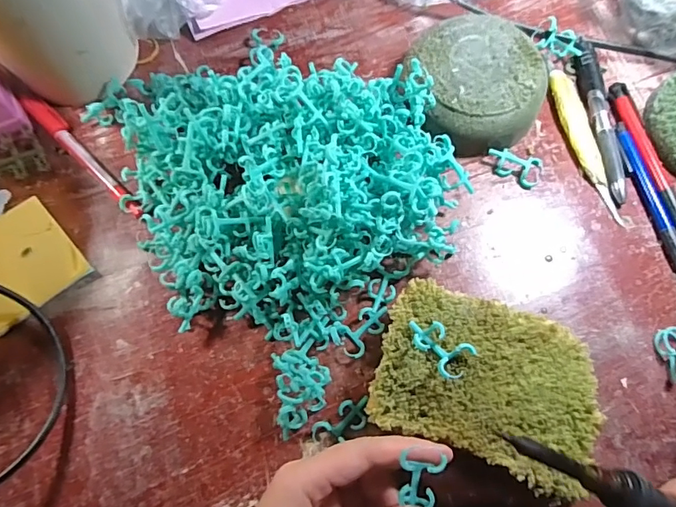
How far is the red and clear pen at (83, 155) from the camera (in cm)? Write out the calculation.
Edge pixels: (23, 95), (142, 212)
Physical span across the view ≈ 12.4 cm
Span in pixels = √((142 − 23)² + (212 − 95)²) = 167 px
Focal length ≈ 470 px
Distance from the camera = focal length × physical span / span in pixels = 470 × 12.4 / 167 = 34.9 cm
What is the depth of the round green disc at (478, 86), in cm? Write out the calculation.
Edge pixels: (475, 14), (475, 156)
Physical span across the view ≈ 10.5 cm
Span in pixels = 156 − 14 = 142 px
Distance from the camera = focal length × physical span / span in pixels = 470 × 10.5 / 142 = 34.8 cm
